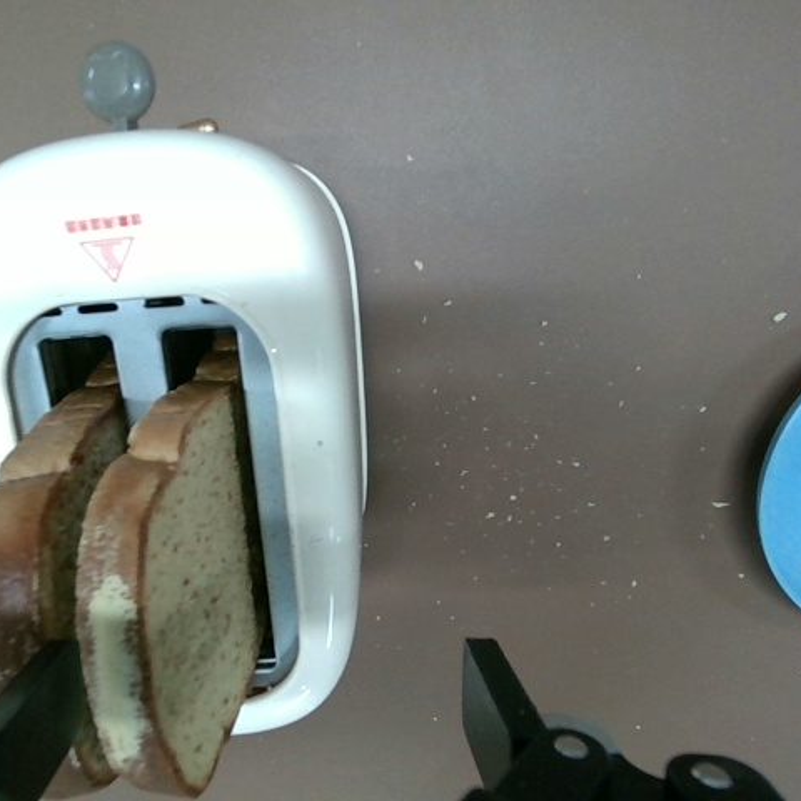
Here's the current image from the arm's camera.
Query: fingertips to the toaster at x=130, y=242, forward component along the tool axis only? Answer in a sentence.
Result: In the pointing direction, the distance still to close between the jaws and the toaster at x=130, y=242 is 42 millimeters.
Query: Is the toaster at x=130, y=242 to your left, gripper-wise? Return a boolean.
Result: True
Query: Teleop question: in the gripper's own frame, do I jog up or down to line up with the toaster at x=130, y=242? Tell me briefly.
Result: Move the gripper up.
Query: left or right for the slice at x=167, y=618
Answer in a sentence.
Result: To grasp the slice at x=167, y=618, the jaws have to slide left.
